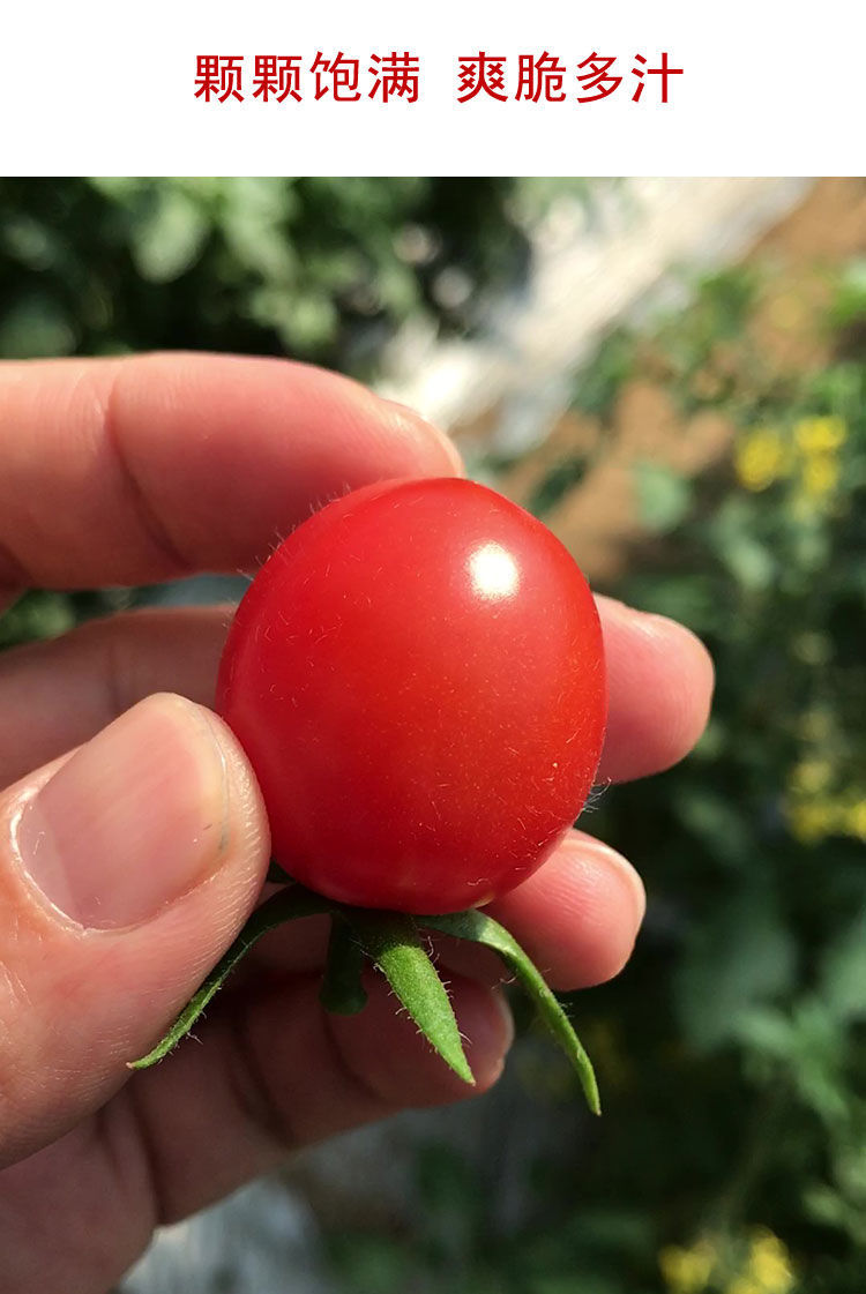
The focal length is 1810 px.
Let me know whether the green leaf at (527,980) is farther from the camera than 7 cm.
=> Yes.
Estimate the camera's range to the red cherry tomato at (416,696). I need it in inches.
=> The depth is 5.2 in.
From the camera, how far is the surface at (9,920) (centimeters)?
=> Maybe 13.4 cm.
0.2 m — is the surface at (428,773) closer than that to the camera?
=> Yes.
